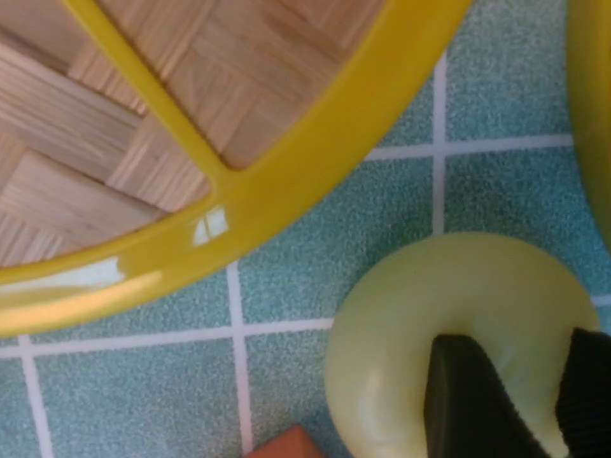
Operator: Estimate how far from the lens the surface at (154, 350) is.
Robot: ~13 centimeters
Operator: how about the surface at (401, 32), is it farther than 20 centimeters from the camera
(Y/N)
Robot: N
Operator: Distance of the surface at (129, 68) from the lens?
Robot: ~9 centimeters
